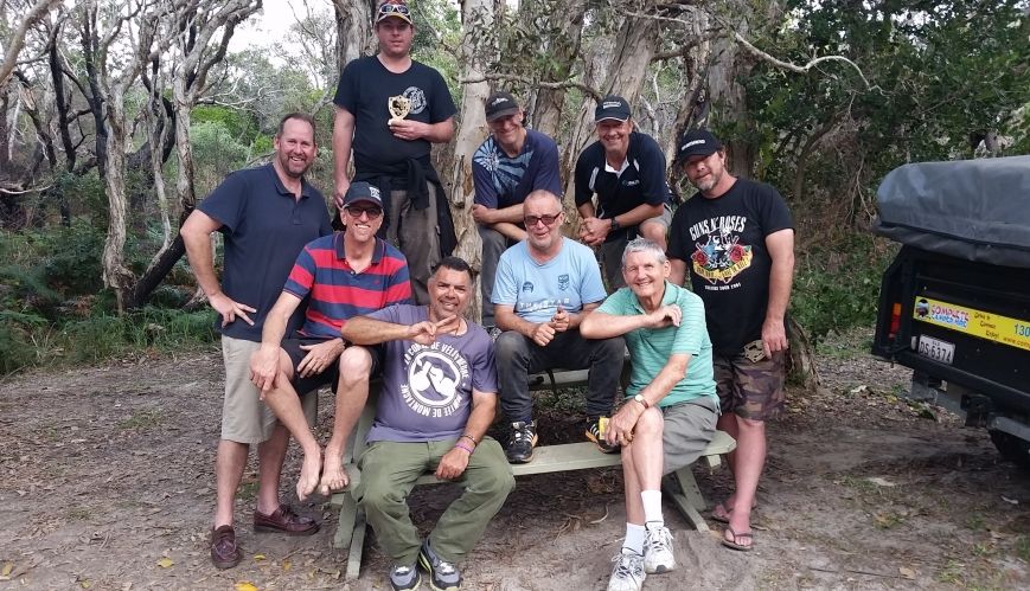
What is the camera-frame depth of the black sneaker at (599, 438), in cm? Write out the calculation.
Opposite edges: (603, 416), (603, 453)
True size across the line of sight ≈ 18.6 cm
Size in the image = 453 - 416 = 37 px
Focal length ≈ 810 px
Distance from the camera = focal length · true size / size in the image = 810 · 18.6 / 37 = 407.2 cm
